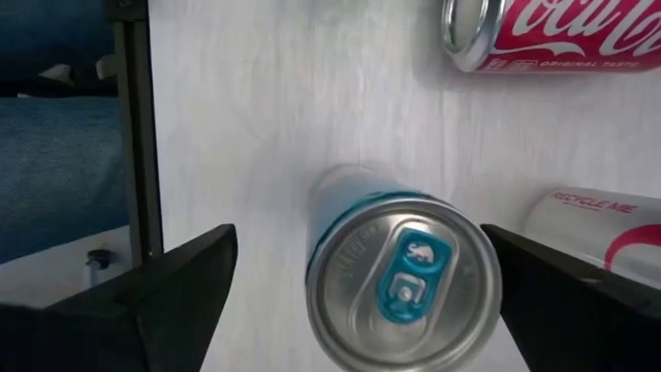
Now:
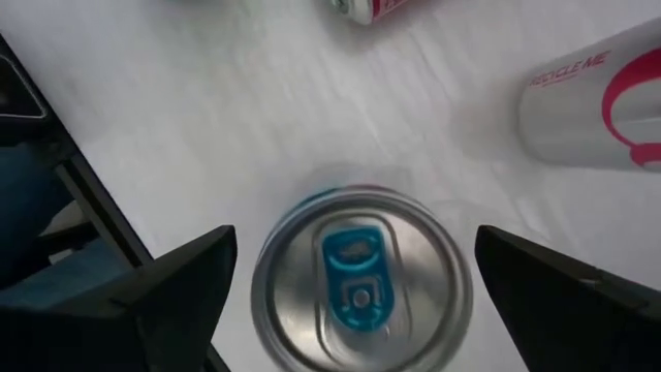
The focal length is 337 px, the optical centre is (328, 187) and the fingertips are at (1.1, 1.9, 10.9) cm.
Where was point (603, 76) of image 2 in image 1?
[622, 223]
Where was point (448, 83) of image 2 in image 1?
[490, 154]
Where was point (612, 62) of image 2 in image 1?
[635, 216]
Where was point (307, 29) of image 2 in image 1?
[408, 43]
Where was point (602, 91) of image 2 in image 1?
[616, 234]
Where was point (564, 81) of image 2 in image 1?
[585, 209]
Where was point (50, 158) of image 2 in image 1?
[114, 11]
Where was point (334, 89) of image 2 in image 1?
[400, 106]
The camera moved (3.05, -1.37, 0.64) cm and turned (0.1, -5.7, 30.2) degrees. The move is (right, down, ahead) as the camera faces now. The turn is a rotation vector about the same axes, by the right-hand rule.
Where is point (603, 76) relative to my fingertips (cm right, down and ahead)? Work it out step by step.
Same point in image 1: (622, 223)
Lens distortion: small
Without the rotation = (622, 223) rotated by (-0.1, 5.7, -30.2) degrees = (661, 50)
Parallax in x = 661 - 603 = 58 px
Pixels from centre = 661 - 328 = 333 px
Depth = (focal length * move right - pixels from centre * move ahead) / parallax = (337 * 3.05 - 333 * 0.64) / 58 = (1027.85 - 213.12) / 58 = 814.73 / 58 = 14.0 cm
Right of the camera: about 11.6 cm
Down from the camera: about -4.7 cm
Offset = (right, down, depth) - fingertips = (11.6, -4.7, 14.0) - (1.1, 1.9, 10.9) = (10.5, -6.6, 3.1) cm
Between the fingers? no
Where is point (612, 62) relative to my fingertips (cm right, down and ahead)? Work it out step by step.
Same point in image 1: (635, 216)
Lens distortion: small
Without the rotation = (635, 216) rotated by (-0.1, 5.7, -30.2) degrees = (670, 36)
Parallax in x = 670 - 612 = 58 px
Pixels from centre = 670 - 328 = 342 px
Depth = (focal length * move right - pixels from centre * move ahead) / parallax = (337 * 3.05 - 342 * 0.64) / 58 = (1027.85 - 218.88) / 58 = 808.97 / 58 = 13.9 cm
Right of the camera: about 11.9 cm
Down from the camera: about -5.3 cm
Offset = (right, down, depth) - fingertips = (11.9, -5.3, 13.9) - (1.1, 1.9, 10.9) = (10.8, -7.2, 3.0) cm
Between the fingers? no
